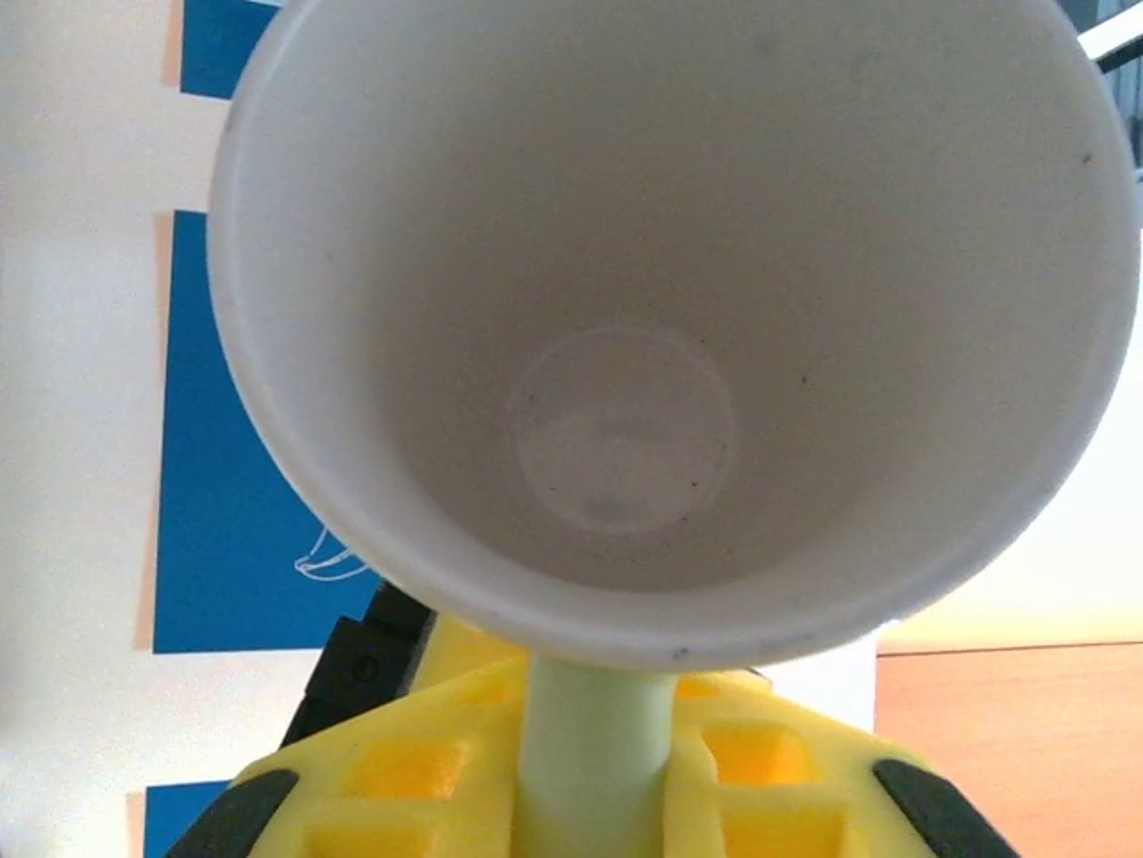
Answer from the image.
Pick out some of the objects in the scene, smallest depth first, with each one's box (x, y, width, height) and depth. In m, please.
- blue poster: [143, 781, 84, 77]; 0.657 m
- blue poster: [179, 0, 98, 98]; 0.664 m
- blue poster: [154, 211, 225, 443]; 0.670 m

